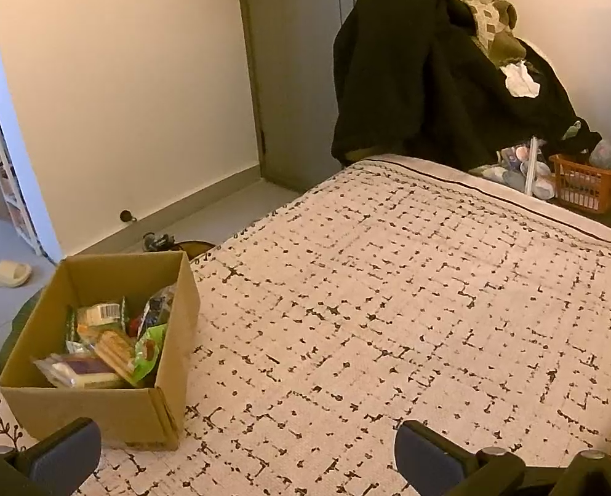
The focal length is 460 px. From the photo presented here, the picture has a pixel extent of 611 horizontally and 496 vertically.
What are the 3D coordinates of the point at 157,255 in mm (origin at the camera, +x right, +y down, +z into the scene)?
(-160, 7, 484)

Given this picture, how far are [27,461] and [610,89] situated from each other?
48.33 inches

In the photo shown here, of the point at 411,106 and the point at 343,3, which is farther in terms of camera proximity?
the point at 343,3

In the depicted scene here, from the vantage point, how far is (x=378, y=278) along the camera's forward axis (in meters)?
0.573

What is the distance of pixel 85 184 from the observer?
4.487 ft

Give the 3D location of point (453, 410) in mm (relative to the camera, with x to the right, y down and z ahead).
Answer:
(138, 142, 385)

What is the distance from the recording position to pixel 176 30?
142.8 cm

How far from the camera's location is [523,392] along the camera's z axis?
15.34 inches

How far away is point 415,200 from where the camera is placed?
0.722 metres

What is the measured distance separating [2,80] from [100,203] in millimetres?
542

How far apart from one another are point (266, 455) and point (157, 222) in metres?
1.358

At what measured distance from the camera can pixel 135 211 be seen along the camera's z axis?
1547 millimetres

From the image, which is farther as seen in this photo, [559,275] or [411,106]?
[411,106]

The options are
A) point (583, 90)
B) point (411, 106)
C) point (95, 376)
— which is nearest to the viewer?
point (95, 376)

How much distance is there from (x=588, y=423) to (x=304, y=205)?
519 millimetres

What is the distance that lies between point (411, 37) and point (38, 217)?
4.227 feet

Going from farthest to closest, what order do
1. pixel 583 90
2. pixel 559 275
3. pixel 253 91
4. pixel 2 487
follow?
pixel 253 91, pixel 583 90, pixel 559 275, pixel 2 487

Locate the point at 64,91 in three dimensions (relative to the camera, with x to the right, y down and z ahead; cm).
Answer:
(-70.5, -50.3, 120.4)

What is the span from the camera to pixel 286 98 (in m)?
1.686

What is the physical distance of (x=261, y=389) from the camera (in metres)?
0.434

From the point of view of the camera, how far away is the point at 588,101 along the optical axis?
0.938m

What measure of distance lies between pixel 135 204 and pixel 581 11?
59.21 inches

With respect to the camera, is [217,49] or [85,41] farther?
[217,49]
